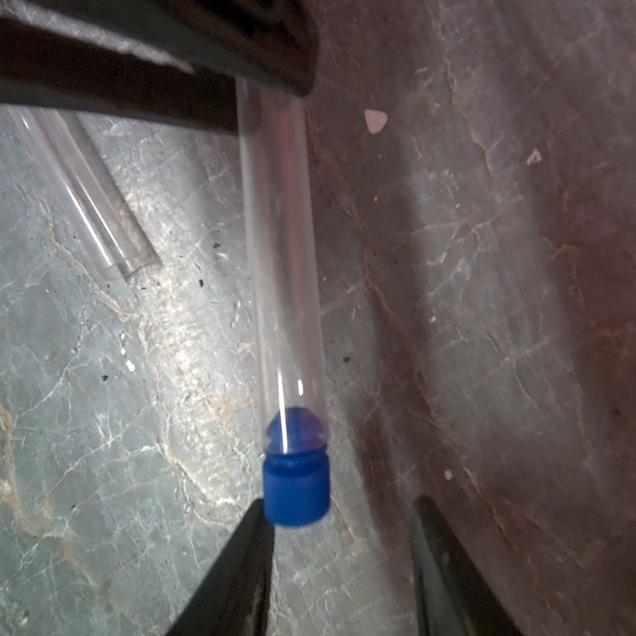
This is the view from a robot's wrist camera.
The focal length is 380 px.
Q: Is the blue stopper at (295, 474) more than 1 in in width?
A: no
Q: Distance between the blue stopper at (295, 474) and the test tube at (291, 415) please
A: 0.4 in
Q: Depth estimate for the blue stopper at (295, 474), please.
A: 3.2 in
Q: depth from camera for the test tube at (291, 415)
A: 3.3 in
